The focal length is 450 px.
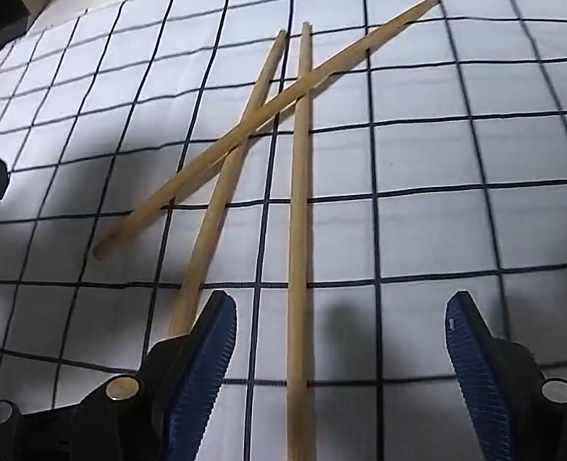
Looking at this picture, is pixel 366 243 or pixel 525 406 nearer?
pixel 525 406

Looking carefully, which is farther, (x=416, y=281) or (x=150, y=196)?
(x=150, y=196)

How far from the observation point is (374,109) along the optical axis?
0.209 m

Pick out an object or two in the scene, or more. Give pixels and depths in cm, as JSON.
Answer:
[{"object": "white checked cloth", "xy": [484, 156], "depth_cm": 18.1}]

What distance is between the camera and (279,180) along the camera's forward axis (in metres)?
0.201

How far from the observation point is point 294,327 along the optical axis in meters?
0.166

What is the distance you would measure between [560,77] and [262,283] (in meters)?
0.181

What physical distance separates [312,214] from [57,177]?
163 millimetres

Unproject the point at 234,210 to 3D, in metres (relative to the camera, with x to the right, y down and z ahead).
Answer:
(-0.022, -0.009, 0.200)

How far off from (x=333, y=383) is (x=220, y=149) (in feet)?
0.405

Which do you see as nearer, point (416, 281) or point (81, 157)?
point (416, 281)

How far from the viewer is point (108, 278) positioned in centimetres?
20.0

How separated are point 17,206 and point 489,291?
0.864 feet

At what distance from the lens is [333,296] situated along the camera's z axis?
0.170 meters

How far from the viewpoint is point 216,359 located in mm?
108

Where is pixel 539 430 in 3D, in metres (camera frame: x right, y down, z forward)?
(0.044, 0.037, 0.064)

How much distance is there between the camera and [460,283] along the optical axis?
0.158m

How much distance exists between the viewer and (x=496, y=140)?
183mm
